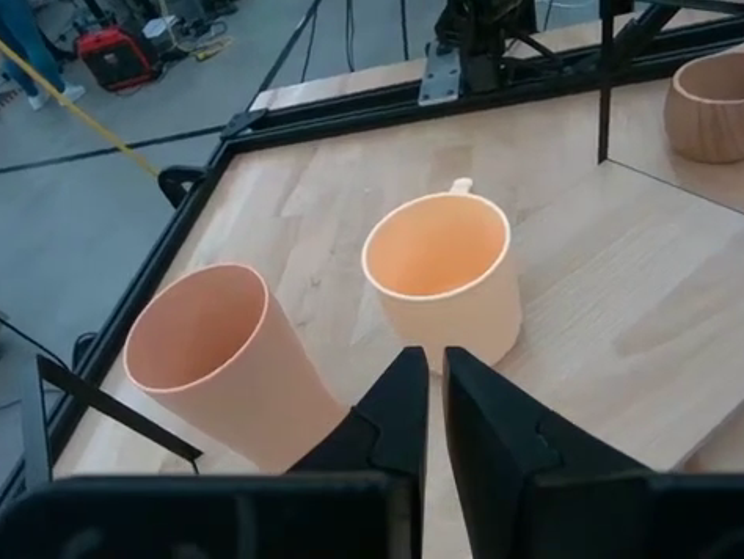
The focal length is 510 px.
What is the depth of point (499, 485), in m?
0.069
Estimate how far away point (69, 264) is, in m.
2.315
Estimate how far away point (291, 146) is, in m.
0.698
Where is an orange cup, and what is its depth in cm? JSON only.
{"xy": [261, 396], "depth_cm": 24.4}
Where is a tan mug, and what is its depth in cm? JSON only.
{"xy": [438, 263], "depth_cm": 34.0}
